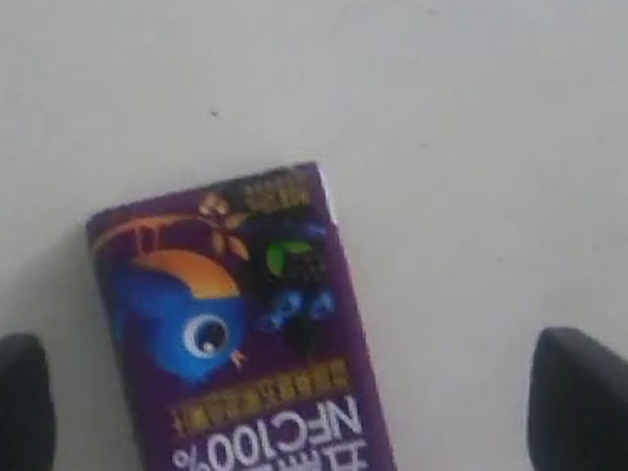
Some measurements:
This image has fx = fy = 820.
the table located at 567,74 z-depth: 0.194 metres.
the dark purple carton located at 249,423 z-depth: 0.147 metres.
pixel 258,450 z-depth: 0.148 metres.
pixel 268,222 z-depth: 0.148 metres.
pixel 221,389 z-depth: 0.146 metres.
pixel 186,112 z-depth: 0.177 metres.
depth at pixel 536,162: 0.191 metres.
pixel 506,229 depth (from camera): 0.188 metres.
